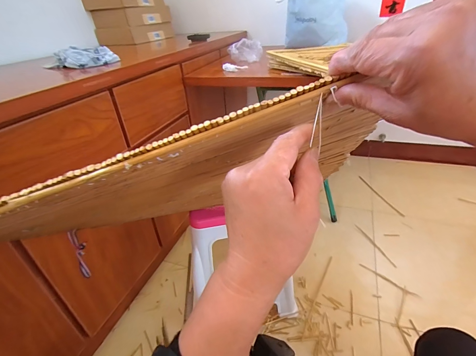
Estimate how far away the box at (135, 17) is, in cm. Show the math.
Endpoints: (92, 19), (170, 15)
Real size ~ 41.7 cm
Apparent size = sqrt((170 - 92)**2 + (19 - 15)**2) = 78 px
Focal length ~ 270 px
Distance = focal length * real size / apparent size = 270 * 41.7 / 78 = 144.3 cm
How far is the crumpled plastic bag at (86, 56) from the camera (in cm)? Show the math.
Endpoints: (43, 67), (120, 59)
Real size ~ 24.5 cm
Apparent size = sqrt((120 - 43)**2 + (67 - 59)**2) = 77 px
Distance = focal length * real size / apparent size = 270 * 24.5 / 77 = 85.9 cm
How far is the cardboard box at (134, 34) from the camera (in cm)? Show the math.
Endpoints: (96, 38), (173, 31)
Real size ~ 42.4 cm
Apparent size = sqrt((173 - 96)**2 + (38 - 31)**2) = 77 px
Distance = focal length * real size / apparent size = 270 * 42.4 / 77 = 148.7 cm
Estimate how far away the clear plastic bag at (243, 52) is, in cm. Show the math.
Endpoints: (227, 50), (262, 50)
Real size ~ 15.6 cm
Apparent size = 262 - 227 = 35 px
Distance = focal length * real size / apparent size = 270 * 15.6 / 35 = 120.3 cm
